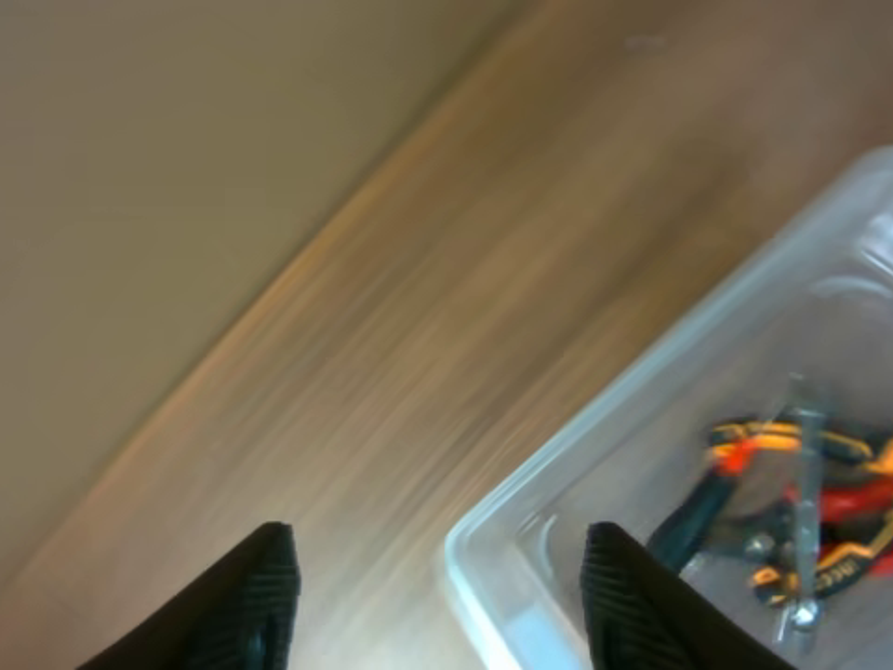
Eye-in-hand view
For alignment with the container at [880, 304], would you move the gripper left or right?
Answer: right
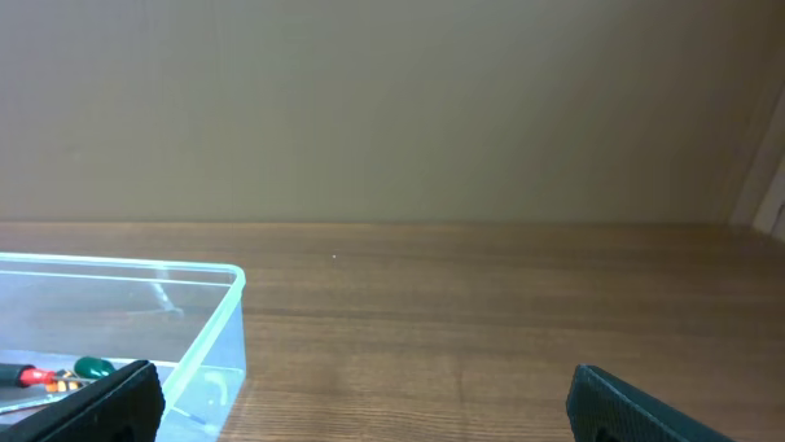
For alignment with the container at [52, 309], would you move the gripper left or right?
Answer: left
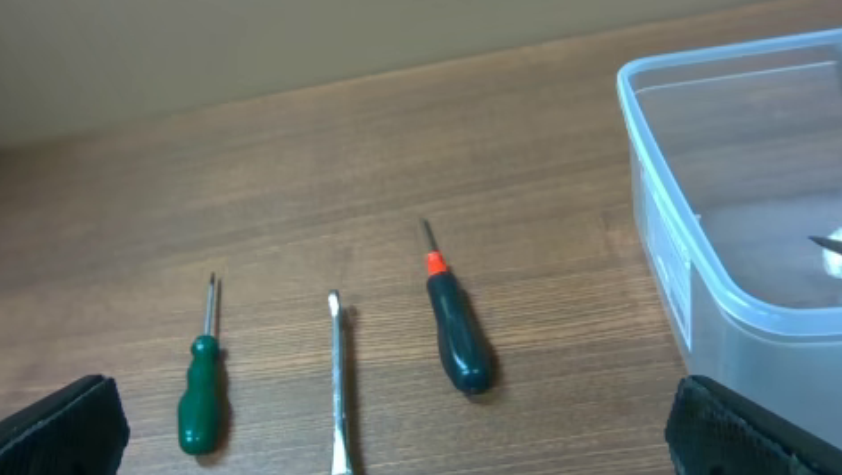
For alignment with the container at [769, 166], would you move the gripper left or right?
Answer: right
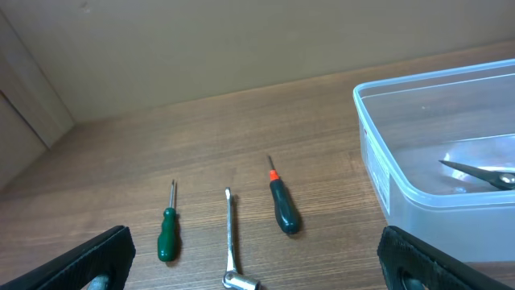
For alignment with the container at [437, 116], would you move the gripper left or right?
Answer: right
